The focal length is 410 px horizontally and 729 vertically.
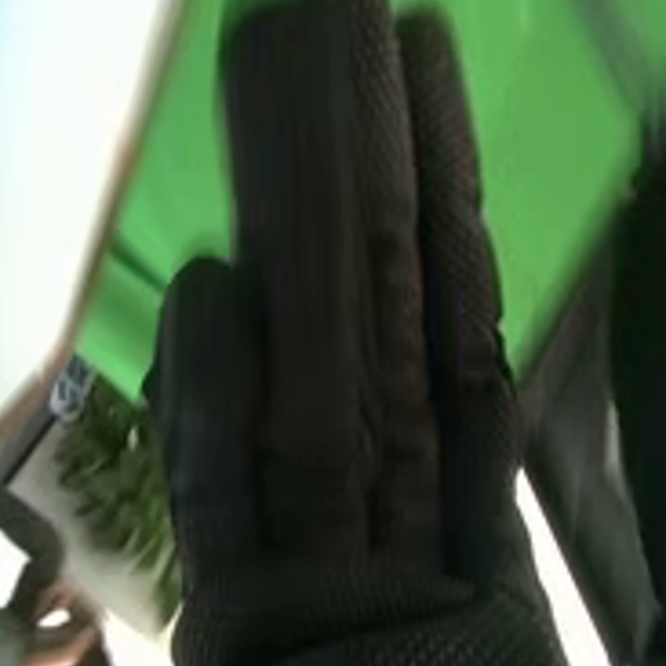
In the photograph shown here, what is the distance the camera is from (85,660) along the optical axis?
1955 millimetres

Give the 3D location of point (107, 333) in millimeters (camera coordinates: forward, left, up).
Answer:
(1357, 731, 0)

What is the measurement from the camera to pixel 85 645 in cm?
194.8

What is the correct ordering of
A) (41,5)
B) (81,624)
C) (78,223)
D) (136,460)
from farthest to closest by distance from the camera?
(136,460), (81,624), (78,223), (41,5)

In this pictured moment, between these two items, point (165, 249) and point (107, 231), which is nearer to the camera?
point (107, 231)

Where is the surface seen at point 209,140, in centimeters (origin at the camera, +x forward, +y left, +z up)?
(130.4, 38.6, 33.9)

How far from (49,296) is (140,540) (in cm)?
280.7

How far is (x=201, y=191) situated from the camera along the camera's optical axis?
133.3 centimetres

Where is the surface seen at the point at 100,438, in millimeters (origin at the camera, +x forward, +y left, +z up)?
(2754, 1533, -392)

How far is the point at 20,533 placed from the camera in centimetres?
204.5

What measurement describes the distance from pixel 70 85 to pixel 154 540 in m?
2.92

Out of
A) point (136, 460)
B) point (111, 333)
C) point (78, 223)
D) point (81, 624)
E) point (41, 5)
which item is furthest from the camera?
point (136, 460)

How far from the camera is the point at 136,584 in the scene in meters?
2.79

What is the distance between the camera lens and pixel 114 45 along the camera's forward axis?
0.28m

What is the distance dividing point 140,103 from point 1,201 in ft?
0.46

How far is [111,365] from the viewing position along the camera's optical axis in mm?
1381

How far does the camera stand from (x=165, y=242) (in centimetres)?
136.0

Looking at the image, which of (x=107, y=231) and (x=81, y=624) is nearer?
(x=107, y=231)

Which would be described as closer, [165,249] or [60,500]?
[165,249]

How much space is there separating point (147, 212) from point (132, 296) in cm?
17.0

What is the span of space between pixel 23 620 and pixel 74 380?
1076mm

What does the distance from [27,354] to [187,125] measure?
3.451 ft

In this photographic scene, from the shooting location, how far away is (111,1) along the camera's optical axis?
252 mm
